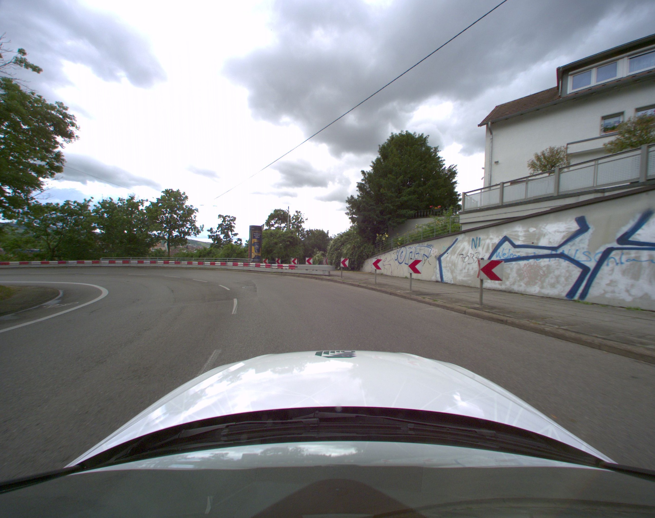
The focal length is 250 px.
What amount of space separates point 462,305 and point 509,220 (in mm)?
5018

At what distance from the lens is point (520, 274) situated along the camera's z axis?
876 centimetres

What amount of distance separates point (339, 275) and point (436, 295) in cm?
880

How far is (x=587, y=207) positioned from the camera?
727 cm

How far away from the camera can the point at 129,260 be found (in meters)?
32.0

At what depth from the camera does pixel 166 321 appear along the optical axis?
6.65 metres

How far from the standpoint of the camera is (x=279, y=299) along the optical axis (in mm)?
9291

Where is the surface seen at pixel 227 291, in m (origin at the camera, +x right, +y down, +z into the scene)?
(-5.15, 1.64, 12.06)

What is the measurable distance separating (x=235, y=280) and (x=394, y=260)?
36.7 ft

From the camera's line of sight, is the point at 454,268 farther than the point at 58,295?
No

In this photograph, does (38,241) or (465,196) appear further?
(38,241)

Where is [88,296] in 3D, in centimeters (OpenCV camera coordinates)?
(-1275, 198, 1281)

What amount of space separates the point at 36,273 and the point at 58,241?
11.7 metres

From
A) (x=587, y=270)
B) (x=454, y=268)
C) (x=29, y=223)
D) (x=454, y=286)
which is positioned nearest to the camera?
(x=587, y=270)

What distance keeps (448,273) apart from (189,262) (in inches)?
1147

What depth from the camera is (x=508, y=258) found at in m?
9.29

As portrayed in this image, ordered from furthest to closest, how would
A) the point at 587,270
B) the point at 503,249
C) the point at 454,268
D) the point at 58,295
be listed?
the point at 58,295, the point at 454,268, the point at 503,249, the point at 587,270

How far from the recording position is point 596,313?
18.4ft

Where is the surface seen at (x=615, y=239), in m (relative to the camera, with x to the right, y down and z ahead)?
(7.63, -0.47, 6.59)

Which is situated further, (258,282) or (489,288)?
(258,282)

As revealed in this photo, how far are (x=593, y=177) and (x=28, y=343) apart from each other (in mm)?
15358

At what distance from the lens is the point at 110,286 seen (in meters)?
16.8

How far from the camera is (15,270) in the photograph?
28490mm
